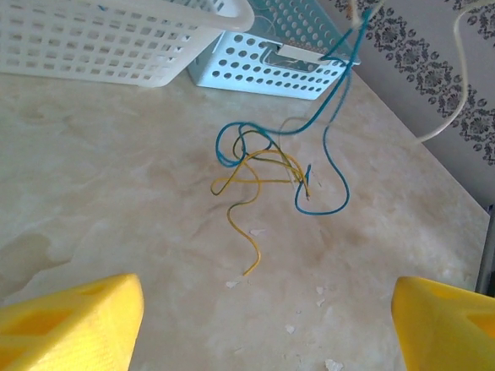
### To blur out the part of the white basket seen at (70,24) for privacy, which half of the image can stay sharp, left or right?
right

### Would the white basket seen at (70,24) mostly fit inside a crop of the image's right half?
no

